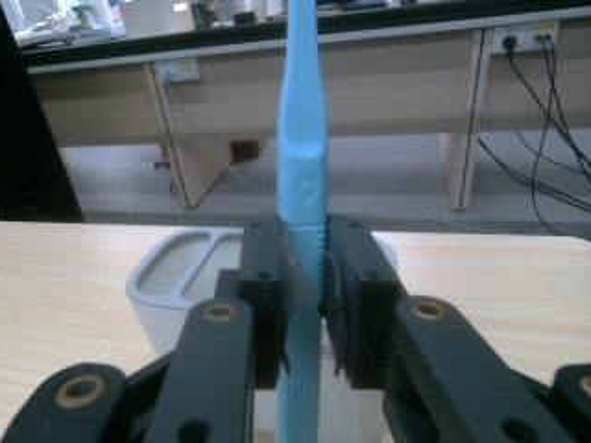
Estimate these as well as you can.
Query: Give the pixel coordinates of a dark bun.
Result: Not found.
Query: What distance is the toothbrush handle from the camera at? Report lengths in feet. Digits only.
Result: 0.3
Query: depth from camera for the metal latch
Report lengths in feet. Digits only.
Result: No metal latch in view.
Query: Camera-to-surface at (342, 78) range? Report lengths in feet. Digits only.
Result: 4.4
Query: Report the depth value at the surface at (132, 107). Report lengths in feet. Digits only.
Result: 5.2
